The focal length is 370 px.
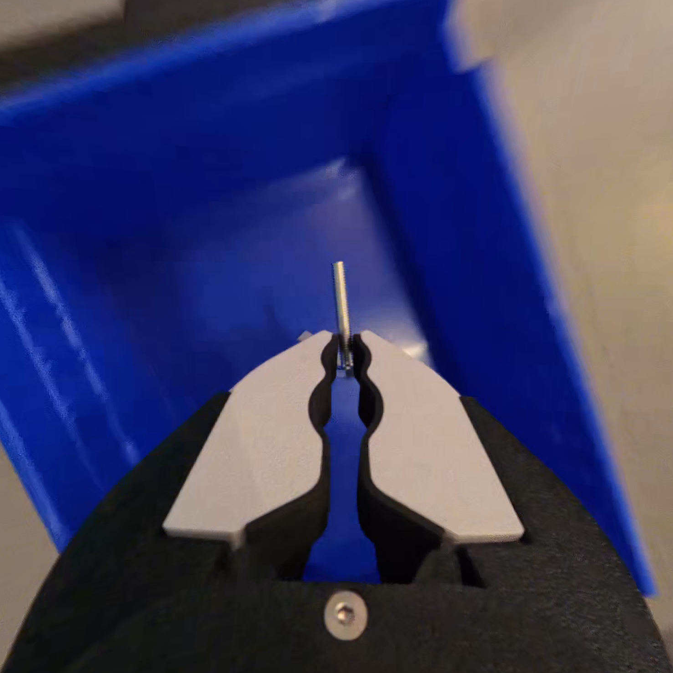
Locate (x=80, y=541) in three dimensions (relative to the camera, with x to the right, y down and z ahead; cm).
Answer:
(-4.3, 3.4, 6.0)

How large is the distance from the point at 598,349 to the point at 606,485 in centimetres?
14.0

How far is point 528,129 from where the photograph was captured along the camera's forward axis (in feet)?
0.83

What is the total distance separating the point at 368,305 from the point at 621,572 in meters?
0.20

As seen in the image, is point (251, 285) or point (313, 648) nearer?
point (313, 648)

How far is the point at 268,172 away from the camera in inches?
8.78

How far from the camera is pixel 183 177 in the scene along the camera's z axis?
19.5 cm

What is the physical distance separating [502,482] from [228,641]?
0.05m

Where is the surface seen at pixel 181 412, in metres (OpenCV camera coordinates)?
(-0.097, 0.049, 0.231)

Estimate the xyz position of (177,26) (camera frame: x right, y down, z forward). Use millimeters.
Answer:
(-93, -180, 230)

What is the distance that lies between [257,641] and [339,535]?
0.22m

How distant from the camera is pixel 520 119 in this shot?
25.3 centimetres

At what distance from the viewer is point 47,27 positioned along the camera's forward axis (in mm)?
224

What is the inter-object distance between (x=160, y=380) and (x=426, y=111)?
209 mm

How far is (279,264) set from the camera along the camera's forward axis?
0.24m

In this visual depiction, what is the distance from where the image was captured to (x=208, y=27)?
0.762ft

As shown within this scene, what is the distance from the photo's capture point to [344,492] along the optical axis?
24.3cm

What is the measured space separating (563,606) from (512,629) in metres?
0.01

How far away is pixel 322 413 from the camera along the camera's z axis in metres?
0.10
